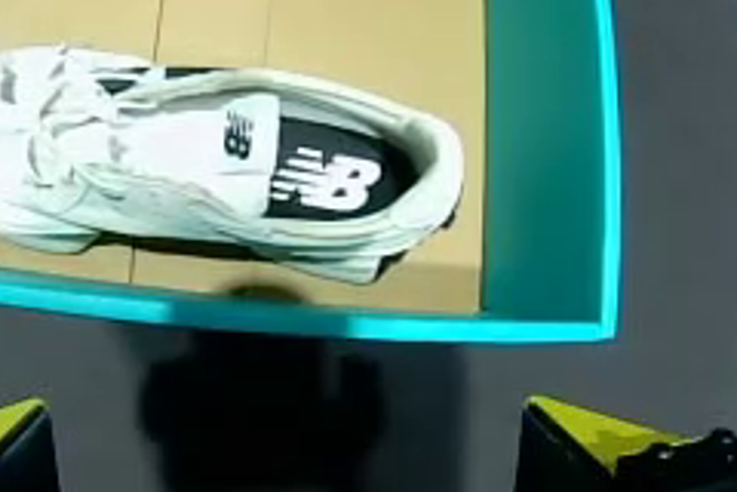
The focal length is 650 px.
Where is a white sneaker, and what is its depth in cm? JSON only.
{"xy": [185, 164], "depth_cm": 27.7}
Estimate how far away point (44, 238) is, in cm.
32.4
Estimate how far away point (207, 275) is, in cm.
37.2
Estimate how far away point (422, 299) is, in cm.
38.1
